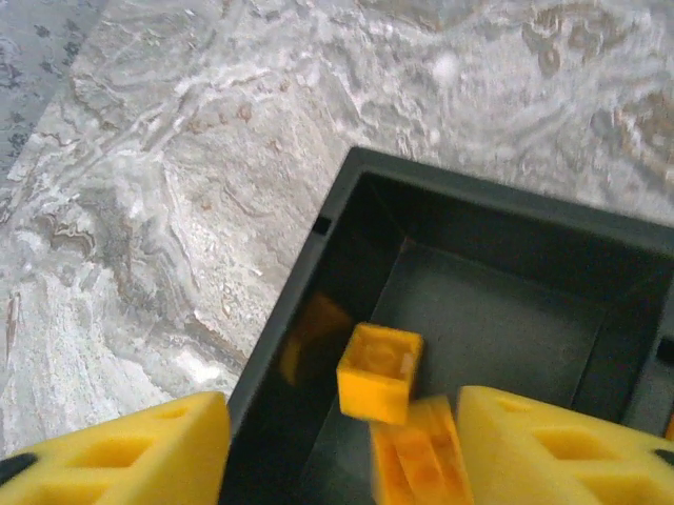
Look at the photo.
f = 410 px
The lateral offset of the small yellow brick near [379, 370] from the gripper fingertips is two centimetres to the right.
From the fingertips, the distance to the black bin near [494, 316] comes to thirteen centimetres.
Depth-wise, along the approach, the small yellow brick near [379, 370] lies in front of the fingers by seven centimetres.
